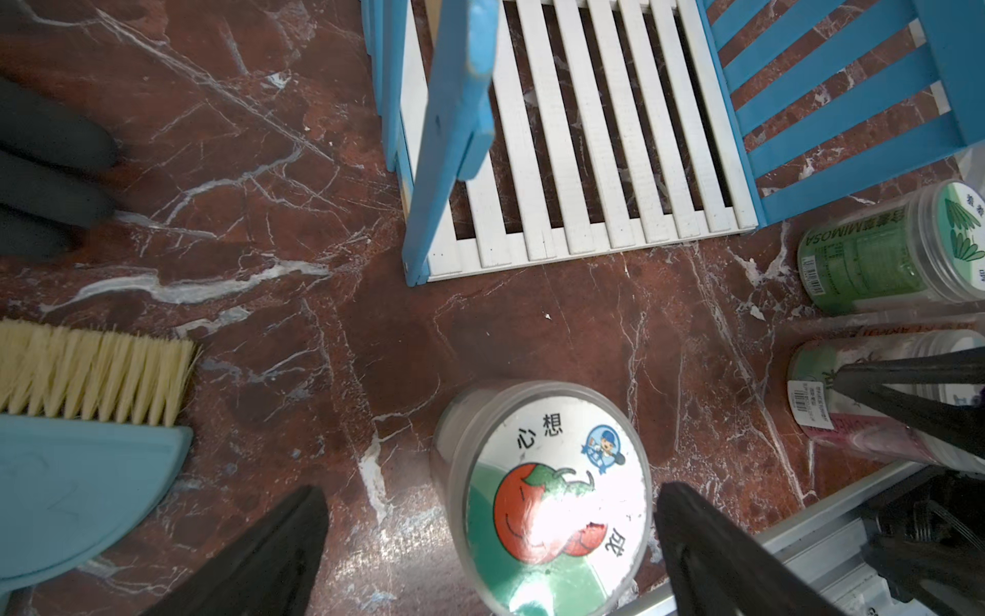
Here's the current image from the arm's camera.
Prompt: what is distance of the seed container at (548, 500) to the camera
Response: approximately 13 cm

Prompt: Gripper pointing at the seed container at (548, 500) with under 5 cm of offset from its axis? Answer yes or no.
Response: yes

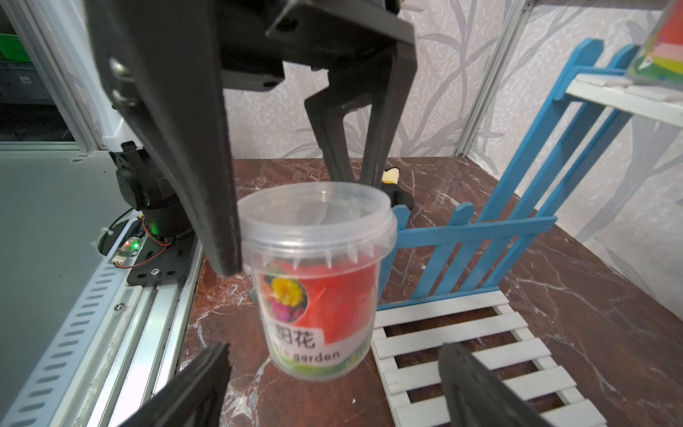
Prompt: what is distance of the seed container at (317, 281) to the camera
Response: approximately 8 cm

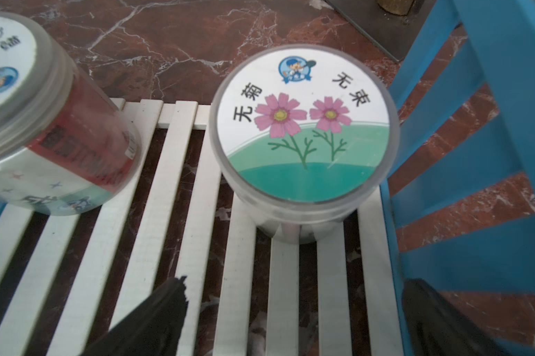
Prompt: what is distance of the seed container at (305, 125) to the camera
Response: approximately 10 cm

